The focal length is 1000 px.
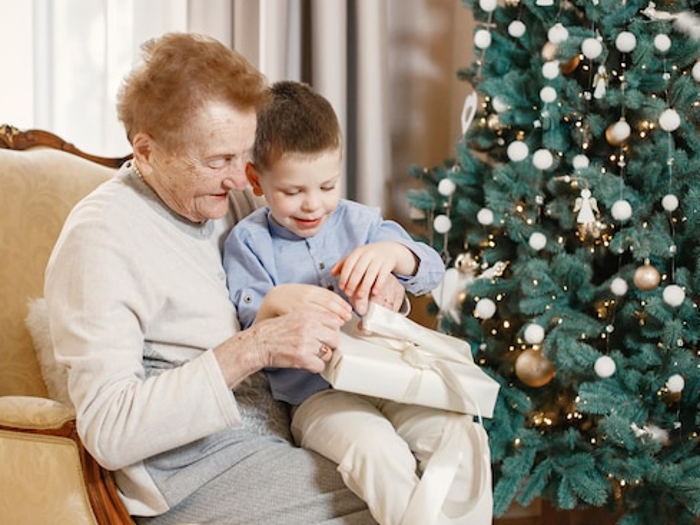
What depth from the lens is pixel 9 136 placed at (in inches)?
84.6

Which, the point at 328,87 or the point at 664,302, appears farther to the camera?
the point at 328,87

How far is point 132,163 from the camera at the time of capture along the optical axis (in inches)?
72.1

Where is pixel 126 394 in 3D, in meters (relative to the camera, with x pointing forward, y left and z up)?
(1.51, 0.34, -0.20)

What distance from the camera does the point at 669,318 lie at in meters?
2.57

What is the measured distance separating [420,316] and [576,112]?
109 cm

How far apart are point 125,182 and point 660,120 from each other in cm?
145

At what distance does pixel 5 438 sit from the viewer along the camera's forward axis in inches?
67.6

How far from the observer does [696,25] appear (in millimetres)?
2630

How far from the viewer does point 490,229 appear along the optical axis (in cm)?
278

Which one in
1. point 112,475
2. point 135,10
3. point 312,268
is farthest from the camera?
point 135,10

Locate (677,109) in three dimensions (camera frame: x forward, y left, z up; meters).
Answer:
(2.63, -0.85, 0.40)

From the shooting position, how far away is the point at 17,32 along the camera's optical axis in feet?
9.71

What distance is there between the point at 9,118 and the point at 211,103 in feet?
5.06

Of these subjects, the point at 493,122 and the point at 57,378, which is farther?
the point at 493,122

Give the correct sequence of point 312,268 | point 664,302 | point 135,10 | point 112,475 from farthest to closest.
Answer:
1. point 135,10
2. point 664,302
3. point 312,268
4. point 112,475

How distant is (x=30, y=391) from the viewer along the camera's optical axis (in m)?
1.98

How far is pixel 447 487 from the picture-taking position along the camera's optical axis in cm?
155

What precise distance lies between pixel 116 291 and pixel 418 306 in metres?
2.03

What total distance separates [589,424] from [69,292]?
1696 millimetres

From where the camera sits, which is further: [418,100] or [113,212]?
[418,100]

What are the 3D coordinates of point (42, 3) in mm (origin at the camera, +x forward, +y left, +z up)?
(2934, 910, 766)

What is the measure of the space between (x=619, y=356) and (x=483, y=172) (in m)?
0.63
